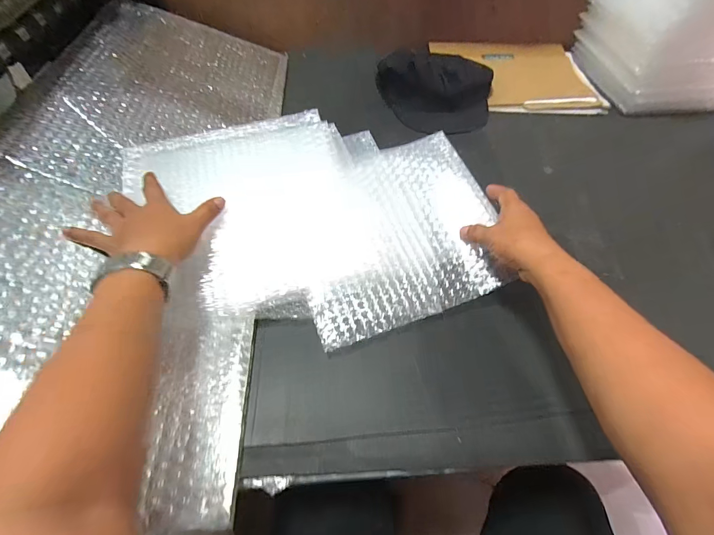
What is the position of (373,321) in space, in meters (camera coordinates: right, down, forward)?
(0.019, 0.060, 0.398)

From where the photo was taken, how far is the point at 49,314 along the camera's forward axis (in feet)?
1.086

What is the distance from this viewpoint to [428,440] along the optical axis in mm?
347

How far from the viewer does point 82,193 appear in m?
0.410

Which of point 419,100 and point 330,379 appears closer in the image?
point 330,379

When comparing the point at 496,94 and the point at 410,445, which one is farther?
the point at 496,94

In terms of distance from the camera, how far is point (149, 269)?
0.311 metres

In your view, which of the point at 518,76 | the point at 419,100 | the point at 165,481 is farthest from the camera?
the point at 518,76

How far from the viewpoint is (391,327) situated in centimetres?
39.7

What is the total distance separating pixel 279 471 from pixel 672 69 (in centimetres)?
84.4

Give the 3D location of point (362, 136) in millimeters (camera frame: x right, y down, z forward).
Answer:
(8, -195, 533)

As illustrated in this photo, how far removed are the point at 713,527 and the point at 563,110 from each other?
2.106 feet

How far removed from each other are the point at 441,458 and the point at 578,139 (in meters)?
0.559

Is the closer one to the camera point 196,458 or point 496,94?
point 196,458

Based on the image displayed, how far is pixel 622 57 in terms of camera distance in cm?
63.1

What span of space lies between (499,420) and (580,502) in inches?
10.36

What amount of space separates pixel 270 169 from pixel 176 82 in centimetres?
28.3

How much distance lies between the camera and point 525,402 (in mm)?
373

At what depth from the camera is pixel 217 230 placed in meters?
0.407

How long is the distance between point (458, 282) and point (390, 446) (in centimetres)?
19.3

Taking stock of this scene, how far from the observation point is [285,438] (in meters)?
0.345

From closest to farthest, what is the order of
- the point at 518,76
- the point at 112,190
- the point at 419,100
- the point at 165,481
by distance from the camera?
the point at 165,481, the point at 112,190, the point at 419,100, the point at 518,76

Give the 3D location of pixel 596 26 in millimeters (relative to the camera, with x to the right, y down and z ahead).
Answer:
(457, -461, 682)
